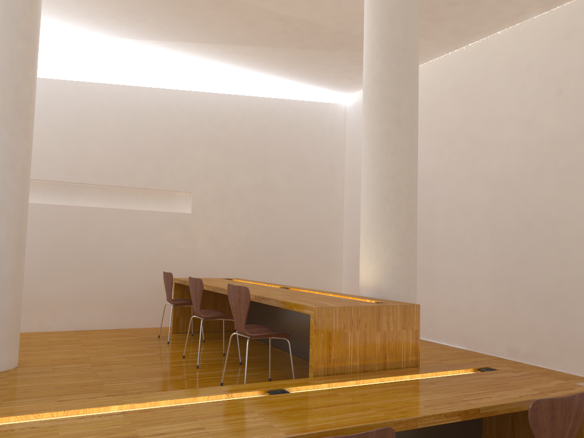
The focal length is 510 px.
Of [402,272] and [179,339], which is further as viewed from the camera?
[179,339]

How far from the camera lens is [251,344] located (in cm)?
505

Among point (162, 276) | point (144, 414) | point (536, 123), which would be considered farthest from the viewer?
point (162, 276)

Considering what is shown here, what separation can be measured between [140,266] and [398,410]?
14.3 feet

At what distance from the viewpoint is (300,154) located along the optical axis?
7008 millimetres

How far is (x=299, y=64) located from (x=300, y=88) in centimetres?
98

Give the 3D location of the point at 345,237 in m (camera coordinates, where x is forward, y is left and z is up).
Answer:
(7.20, -0.76, -0.26)

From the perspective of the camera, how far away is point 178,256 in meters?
6.16

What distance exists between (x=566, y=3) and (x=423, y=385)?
11.8 feet

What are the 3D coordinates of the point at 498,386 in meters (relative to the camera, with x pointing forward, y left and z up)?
(2.68, -1.10, -0.89)

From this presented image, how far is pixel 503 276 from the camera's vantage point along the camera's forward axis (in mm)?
4753

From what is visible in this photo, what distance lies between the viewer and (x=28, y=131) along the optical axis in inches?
153

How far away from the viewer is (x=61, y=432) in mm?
1829

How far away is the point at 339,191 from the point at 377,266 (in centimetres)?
367

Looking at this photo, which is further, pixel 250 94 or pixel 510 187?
pixel 250 94

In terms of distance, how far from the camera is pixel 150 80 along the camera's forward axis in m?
6.23

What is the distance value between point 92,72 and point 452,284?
473 centimetres

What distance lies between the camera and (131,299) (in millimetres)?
5879

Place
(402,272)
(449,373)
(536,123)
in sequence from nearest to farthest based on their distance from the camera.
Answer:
1. (449,373)
2. (402,272)
3. (536,123)

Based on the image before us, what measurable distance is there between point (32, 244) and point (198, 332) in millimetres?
2018

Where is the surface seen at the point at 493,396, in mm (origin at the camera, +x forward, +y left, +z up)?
(2485, -988, -870)

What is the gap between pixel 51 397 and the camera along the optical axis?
3.04 m

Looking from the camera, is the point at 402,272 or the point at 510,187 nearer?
the point at 402,272
